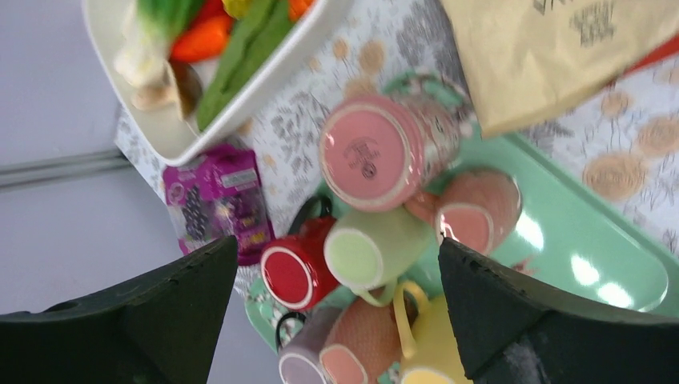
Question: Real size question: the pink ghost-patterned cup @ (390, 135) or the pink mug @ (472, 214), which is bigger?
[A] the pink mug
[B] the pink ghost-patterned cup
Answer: B

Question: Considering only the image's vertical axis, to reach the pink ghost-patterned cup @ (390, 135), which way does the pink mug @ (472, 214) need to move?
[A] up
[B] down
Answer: A

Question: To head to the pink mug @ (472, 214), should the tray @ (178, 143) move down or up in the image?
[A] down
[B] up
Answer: A

